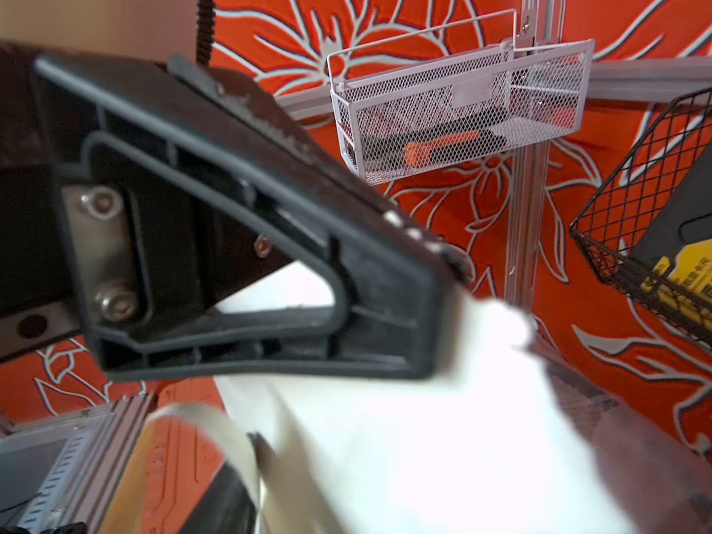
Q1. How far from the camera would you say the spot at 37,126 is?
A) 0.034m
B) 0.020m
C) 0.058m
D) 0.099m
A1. C

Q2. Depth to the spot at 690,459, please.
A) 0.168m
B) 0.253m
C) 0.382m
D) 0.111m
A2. A

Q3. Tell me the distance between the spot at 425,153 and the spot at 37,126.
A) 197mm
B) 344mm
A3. B

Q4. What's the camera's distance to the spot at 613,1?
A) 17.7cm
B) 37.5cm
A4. B

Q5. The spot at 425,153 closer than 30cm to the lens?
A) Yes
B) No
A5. B

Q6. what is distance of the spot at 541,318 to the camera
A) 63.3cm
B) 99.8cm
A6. A

